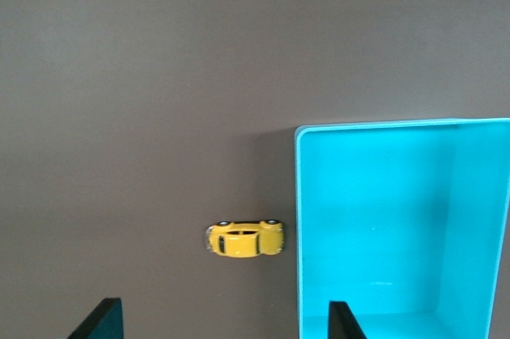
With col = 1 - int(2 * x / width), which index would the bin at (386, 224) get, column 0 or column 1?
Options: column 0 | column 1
column 0
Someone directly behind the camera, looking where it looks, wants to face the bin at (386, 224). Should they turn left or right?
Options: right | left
right
